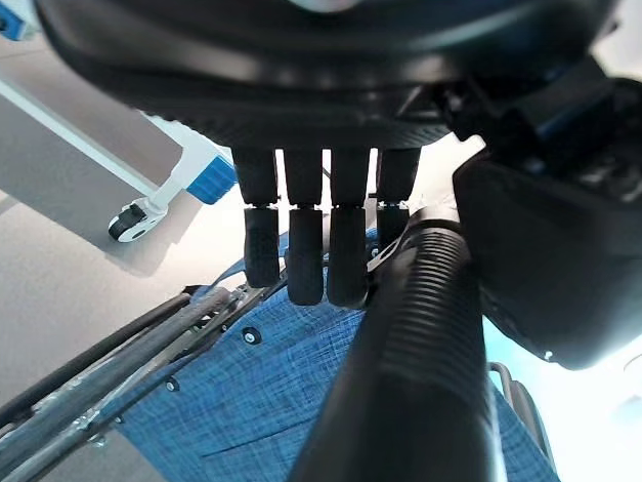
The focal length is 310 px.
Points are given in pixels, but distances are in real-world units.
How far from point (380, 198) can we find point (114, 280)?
797 mm

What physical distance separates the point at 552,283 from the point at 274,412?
0.19 meters

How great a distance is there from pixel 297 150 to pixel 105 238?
85.7 centimetres

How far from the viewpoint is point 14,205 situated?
26.87 inches

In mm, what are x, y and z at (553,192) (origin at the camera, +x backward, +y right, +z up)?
(-53, 40, 8)

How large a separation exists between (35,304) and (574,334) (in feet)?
2.69

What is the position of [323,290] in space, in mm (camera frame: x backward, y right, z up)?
(-127, 1, -20)

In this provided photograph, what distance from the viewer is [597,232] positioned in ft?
0.17

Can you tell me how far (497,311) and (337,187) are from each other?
2.61 inches

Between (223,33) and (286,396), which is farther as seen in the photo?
(286,396)

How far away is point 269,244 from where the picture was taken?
130 millimetres

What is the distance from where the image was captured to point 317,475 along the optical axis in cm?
3.7

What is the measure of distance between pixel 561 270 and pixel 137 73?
0.278 feet

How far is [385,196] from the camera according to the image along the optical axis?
130 mm

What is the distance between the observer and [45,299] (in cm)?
63.1

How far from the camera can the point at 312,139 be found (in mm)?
80

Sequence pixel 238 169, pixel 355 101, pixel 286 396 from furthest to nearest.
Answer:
pixel 286 396, pixel 238 169, pixel 355 101

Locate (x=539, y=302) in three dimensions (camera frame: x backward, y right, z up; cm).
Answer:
(-6.5, 4.7, -1.3)

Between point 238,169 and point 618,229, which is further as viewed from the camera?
point 238,169

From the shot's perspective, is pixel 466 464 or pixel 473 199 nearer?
pixel 466 464

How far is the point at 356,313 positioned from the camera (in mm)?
161

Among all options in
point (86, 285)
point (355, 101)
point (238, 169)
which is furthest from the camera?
point (86, 285)

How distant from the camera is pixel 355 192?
0.12 meters
